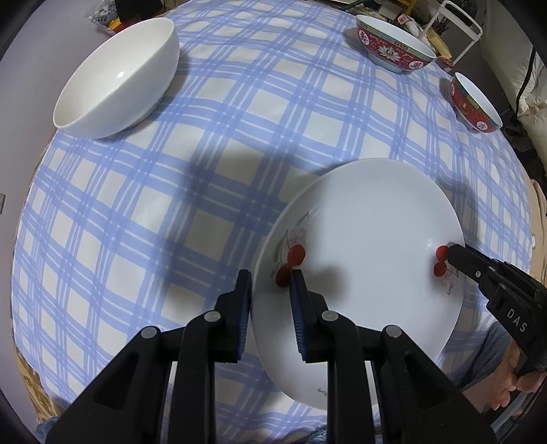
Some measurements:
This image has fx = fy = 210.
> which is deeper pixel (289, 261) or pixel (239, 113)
pixel (239, 113)
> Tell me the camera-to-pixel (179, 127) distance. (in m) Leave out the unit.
0.151
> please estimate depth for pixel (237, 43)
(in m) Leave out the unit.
0.171
